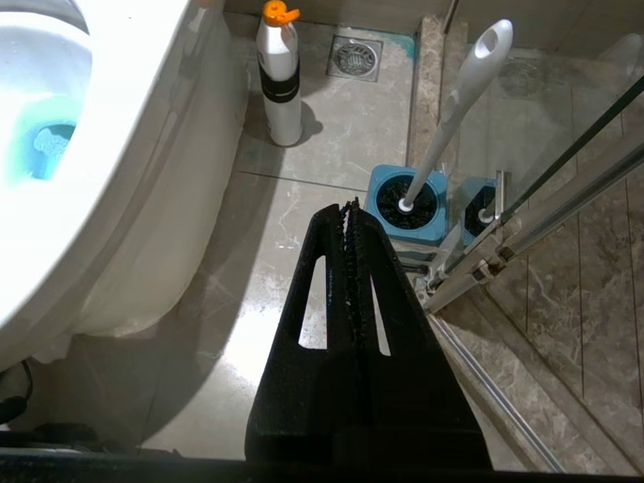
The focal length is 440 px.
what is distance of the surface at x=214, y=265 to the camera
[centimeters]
around 70.8 cm
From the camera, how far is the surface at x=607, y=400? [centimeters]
around 64.3 cm
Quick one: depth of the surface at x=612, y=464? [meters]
around 0.571 m
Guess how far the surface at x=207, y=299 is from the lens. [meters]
around 0.689 m
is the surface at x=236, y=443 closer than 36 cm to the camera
no
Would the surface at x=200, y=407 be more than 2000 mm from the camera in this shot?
no
